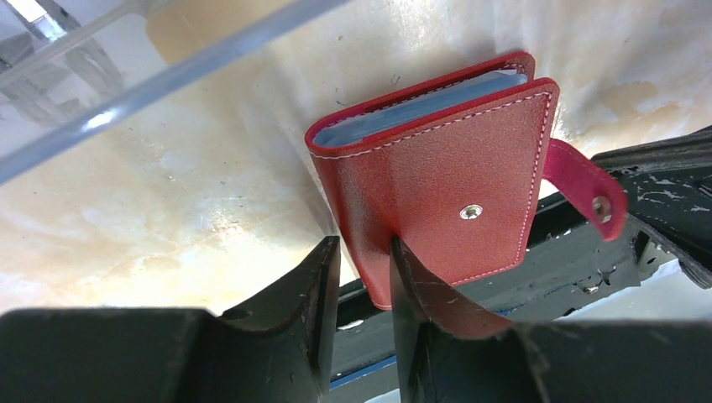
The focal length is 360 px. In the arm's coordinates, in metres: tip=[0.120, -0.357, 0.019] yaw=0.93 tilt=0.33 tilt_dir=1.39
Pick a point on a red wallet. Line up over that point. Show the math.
Red wallet: pixel (433, 184)
Going straight down, the gripper lands at: (362, 248)
Offset right in the image ~ 0.022 m
Offset up in the image ~ 0.035 m
Image right, in the arm's axes = (cos(yaw), sin(yaw)) = (cos(0.93), sin(0.93)) = (0.598, 0.802)
Image up, in the arm's axes = (-sin(yaw), cos(yaw)) = (-0.802, 0.598)
Move = offset right * image right + offset up * image up = 0.022 * (0.598, 0.802) + 0.035 * (-0.802, 0.598) = (-0.015, 0.039) m
Target = tip + move = (0.120, -0.357) + (-0.015, 0.039) = (0.105, -0.318) m
Distance to move = sqrt((-0.015)**2 + 0.039**2) = 0.042 m
Lined up already (within 0.02 m)? 0.042 >= 0.02, so no
